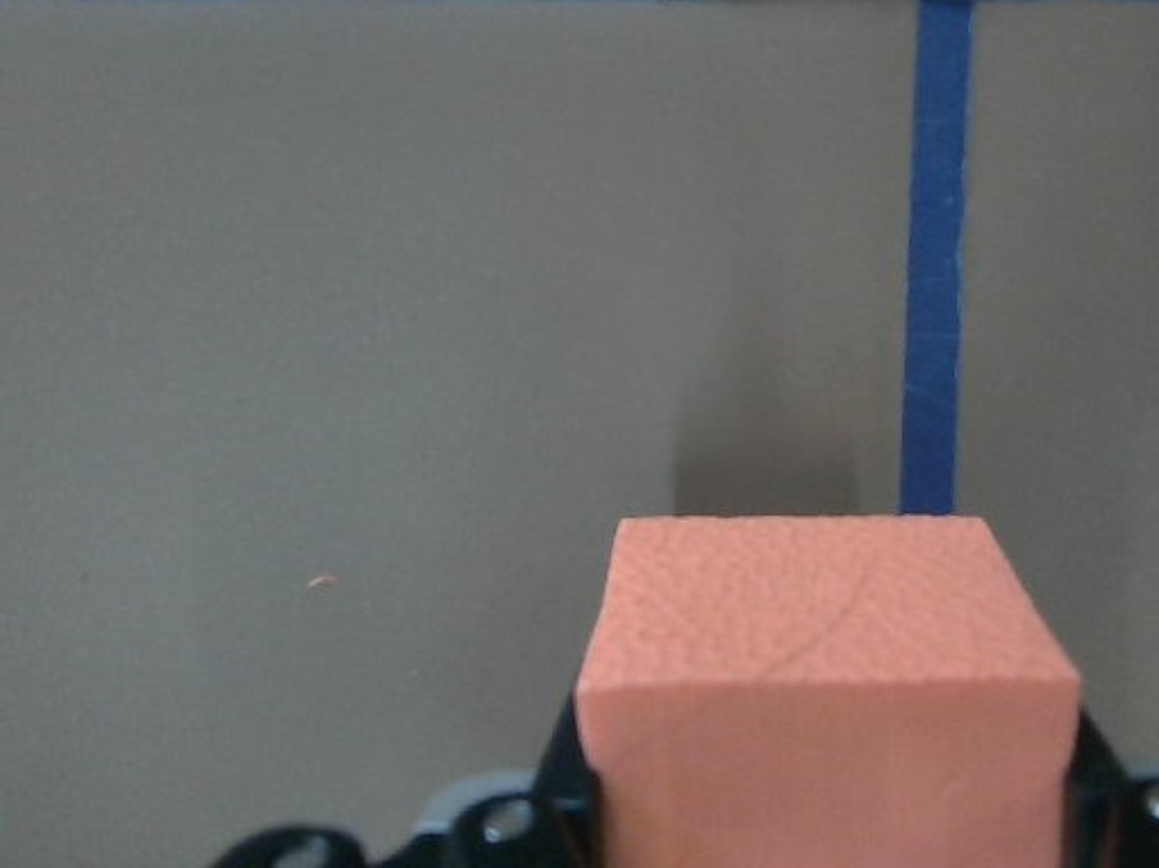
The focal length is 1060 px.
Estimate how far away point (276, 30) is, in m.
0.188
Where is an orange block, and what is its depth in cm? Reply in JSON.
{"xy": [821, 691], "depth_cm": 11.8}
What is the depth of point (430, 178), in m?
0.189
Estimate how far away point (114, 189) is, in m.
0.191
